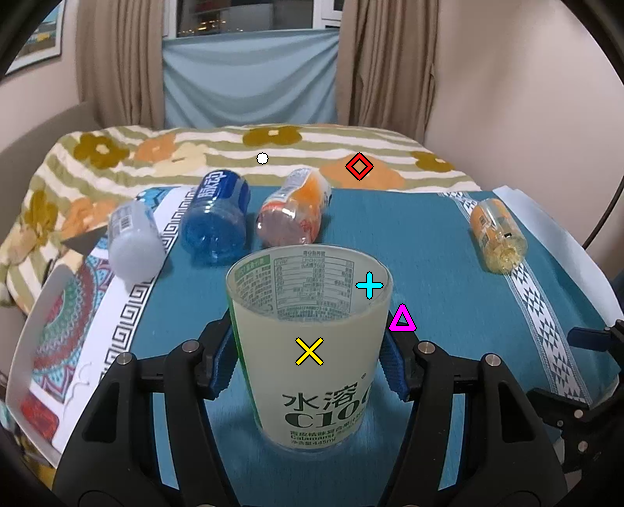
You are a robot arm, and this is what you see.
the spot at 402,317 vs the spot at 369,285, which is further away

My answer is the spot at 402,317.

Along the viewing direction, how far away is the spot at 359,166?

I'd say 79.9 cm.

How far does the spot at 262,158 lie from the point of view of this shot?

81.0 cm from the camera.

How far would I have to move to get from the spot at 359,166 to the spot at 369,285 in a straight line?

My estimate is 76.7 cm.

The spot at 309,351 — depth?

About 6.4 cm from the camera.

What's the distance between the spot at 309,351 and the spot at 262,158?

It's about 82.8 cm.

